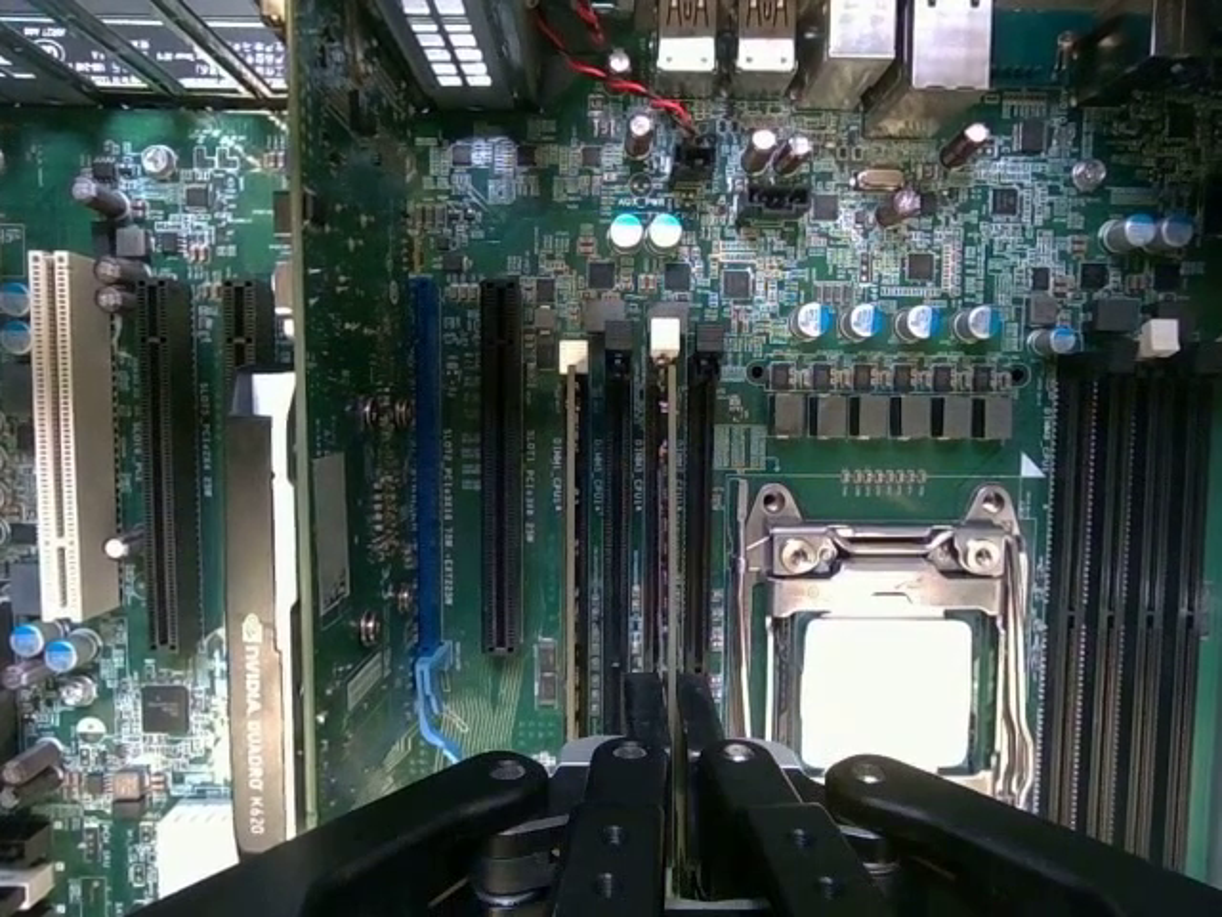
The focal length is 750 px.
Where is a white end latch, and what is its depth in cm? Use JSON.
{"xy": [663, 339], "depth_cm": 16.7}
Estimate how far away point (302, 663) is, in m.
0.121
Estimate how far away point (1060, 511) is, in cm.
19.0
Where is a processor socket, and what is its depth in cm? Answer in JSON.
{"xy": [883, 633], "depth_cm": 18.6}
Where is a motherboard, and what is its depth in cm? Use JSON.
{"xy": [919, 249], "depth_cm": 18.6}
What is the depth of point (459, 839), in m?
0.092
